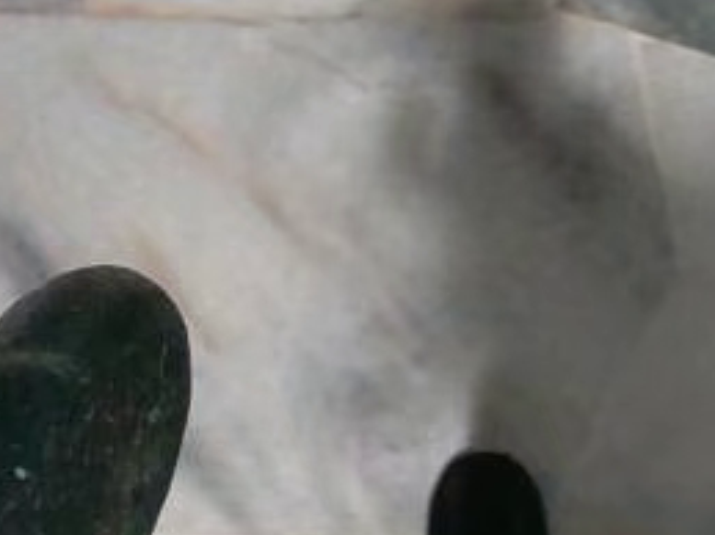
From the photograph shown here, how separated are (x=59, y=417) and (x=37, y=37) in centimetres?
67.8

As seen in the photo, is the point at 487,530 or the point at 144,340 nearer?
the point at 144,340

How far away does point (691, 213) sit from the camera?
0.649m

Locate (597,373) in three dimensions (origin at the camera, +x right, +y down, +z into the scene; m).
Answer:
(0.140, 0.061, 0.642)

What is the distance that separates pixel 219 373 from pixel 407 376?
0.360 feet

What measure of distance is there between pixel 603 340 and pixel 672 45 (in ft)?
0.604

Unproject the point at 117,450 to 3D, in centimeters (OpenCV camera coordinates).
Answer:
(-1.7, 1.3, 8.4)

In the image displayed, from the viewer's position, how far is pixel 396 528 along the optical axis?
0.643 metres

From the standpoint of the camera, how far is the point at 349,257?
66.8 cm

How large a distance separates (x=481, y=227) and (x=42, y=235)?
0.864ft

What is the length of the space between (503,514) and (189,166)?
27.6 cm

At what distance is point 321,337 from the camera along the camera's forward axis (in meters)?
0.663

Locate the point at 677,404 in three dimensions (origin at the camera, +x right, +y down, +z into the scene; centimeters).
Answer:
(18.5, 7.8, 63.5)

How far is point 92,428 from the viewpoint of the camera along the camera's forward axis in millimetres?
78

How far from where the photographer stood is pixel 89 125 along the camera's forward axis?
700 millimetres

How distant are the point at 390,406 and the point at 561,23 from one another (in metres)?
0.252

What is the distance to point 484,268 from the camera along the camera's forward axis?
0.658 meters

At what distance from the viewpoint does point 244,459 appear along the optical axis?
0.659 metres

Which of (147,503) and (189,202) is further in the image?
(189,202)

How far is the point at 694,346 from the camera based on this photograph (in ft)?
2.096

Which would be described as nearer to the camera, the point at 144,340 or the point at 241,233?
the point at 144,340
